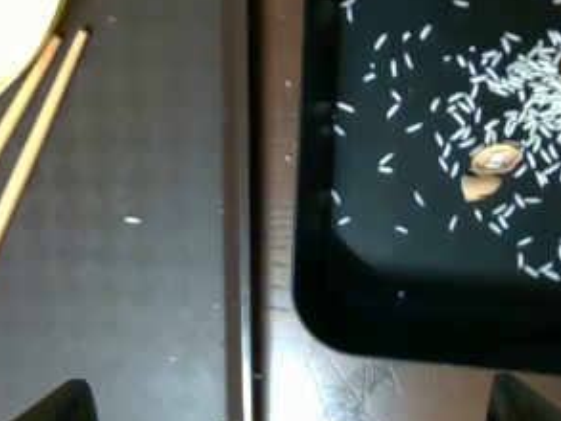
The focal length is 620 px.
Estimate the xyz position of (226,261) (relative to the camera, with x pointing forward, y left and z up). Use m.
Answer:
(0.275, 0.024, -0.022)

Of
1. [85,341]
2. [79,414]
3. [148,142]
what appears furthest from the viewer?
[85,341]

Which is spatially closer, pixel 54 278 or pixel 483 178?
pixel 483 178

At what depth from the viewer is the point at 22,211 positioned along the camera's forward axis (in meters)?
0.289

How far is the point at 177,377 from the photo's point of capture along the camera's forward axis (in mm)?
289

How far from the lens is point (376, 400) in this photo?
277 millimetres

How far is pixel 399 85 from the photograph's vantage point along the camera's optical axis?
9.91 inches

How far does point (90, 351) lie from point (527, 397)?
0.247 m

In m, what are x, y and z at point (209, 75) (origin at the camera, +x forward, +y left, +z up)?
(0.264, 0.030, 0.057)

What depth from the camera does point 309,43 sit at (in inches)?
9.76

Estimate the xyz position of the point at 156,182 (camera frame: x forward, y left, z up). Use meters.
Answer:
(0.276, 0.055, 0.012)

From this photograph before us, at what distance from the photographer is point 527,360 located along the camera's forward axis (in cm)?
23.9

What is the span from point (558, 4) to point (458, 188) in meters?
0.080

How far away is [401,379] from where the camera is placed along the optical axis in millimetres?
274

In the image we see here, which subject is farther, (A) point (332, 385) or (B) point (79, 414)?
(A) point (332, 385)

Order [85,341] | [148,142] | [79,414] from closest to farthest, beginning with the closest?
[79,414]
[148,142]
[85,341]

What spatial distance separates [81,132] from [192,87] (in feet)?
0.184

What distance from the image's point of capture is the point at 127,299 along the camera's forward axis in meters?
0.287

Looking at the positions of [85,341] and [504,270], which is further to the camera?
[85,341]

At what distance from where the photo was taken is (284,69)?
0.262 metres

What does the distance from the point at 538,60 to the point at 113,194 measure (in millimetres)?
187

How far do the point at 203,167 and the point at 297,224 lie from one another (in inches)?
1.98

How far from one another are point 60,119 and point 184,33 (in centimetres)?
7.0
